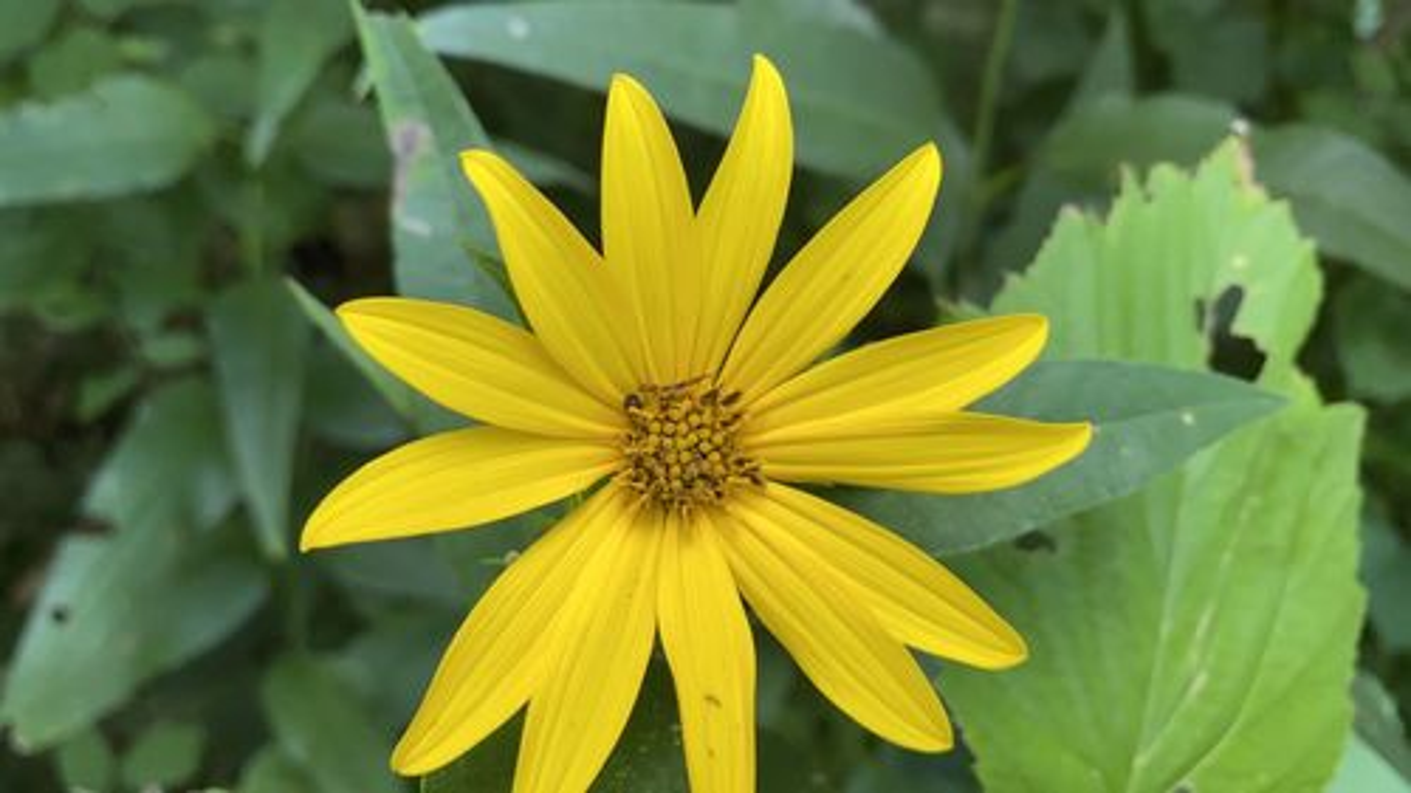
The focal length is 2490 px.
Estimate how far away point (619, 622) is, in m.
0.242
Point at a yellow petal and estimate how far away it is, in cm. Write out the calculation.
Position in the image: (929, 455)
Endpoints: (760, 464), (1087, 441)
Size in the image = sqrt((1087 - 760)**2 + (464 - 441)**2) = 328 px
True size ~ 3.2 cm
Depth = focal length * true size / size in the image = 2490 * 3.2 / 328 = 24.3 cm
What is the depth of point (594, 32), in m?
0.343
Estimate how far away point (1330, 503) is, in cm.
28.4
